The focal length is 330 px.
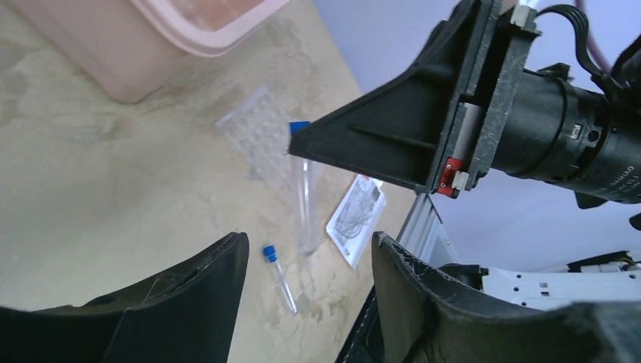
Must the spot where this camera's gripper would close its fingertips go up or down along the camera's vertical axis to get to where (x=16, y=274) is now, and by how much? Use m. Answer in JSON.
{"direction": "down", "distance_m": 0.035}

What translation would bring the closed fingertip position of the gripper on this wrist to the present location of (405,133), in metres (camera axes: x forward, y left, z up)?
(0.024, -0.050, 0.052)

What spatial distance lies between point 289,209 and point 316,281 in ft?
0.325

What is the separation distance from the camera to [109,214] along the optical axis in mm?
266

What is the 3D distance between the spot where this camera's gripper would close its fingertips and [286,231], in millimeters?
263

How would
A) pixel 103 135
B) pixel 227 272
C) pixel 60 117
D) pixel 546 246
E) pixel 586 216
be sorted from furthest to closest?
pixel 546 246 → pixel 586 216 → pixel 103 135 → pixel 60 117 → pixel 227 272

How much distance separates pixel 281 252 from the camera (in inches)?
15.34

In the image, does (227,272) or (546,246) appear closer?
(227,272)

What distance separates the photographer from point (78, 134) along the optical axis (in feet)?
0.869

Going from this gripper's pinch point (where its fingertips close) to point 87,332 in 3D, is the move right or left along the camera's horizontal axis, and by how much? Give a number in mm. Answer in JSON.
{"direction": "left", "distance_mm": 26}

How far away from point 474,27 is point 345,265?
0.371 metres

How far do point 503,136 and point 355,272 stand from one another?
35.4cm

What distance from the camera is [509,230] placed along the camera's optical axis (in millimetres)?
680

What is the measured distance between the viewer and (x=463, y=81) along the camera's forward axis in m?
0.158

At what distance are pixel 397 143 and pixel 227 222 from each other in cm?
23.3

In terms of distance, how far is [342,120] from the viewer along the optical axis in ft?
0.578

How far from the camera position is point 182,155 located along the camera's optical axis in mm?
330

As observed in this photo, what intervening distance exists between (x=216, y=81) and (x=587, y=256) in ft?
2.429

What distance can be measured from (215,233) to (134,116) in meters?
0.135

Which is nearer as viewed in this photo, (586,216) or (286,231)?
(286,231)

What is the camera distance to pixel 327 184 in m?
0.491

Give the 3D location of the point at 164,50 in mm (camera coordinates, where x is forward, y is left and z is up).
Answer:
(212, 106, 88)

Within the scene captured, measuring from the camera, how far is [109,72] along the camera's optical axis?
0.844 ft

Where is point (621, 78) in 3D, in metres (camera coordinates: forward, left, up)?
(0.161, -0.148, 0.053)

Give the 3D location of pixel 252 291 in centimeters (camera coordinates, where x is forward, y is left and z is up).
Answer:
(34.5, 7.8, -11.4)

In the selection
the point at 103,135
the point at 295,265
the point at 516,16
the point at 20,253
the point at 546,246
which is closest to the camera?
the point at 516,16

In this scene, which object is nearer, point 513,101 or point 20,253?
point 513,101
